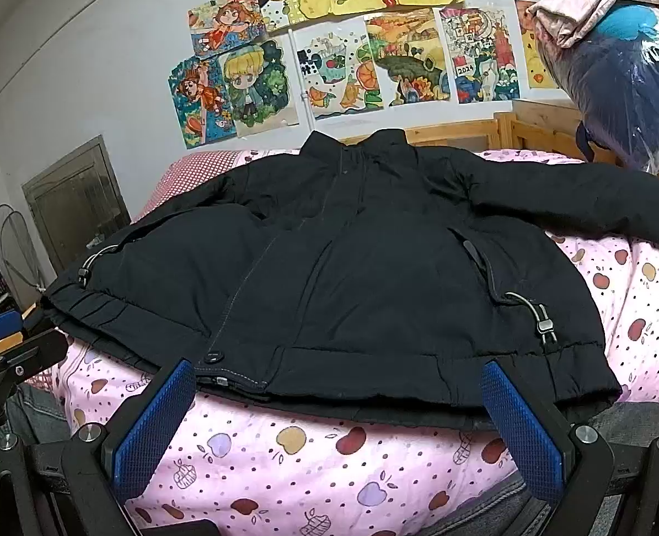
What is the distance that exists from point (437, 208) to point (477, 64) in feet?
3.108

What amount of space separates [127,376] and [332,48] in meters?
1.219

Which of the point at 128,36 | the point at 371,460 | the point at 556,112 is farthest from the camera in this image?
the point at 128,36

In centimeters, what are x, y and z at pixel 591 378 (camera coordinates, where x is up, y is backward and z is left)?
(-6.9, -15.4, -16.0)

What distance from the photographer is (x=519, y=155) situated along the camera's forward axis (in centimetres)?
59.3

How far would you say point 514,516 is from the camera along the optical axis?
0.534ft

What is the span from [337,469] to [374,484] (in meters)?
0.027

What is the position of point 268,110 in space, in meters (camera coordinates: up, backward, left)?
(0.603, -1.197, 0.235)

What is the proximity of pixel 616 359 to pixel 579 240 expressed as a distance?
14.5cm

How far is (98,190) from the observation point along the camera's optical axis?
146.8 cm

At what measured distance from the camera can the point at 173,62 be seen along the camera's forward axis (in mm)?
1120

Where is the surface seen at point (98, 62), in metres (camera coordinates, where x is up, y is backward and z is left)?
(0.975, -1.125, 1.113)

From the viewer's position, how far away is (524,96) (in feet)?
3.364

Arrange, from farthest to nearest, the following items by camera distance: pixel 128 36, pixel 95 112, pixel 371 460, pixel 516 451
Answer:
pixel 95 112, pixel 128 36, pixel 371 460, pixel 516 451

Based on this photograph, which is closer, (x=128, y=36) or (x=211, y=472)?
(x=211, y=472)

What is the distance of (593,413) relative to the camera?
0.152 m

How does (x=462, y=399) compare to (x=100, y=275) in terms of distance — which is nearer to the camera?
(x=462, y=399)

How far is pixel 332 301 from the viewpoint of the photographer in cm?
25.5

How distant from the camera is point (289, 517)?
18.4cm

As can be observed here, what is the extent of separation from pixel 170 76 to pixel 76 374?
4.450 ft

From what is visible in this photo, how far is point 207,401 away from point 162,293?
0.097 metres

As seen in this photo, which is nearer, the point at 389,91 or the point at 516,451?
the point at 516,451

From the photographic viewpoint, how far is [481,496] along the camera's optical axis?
0.644 ft
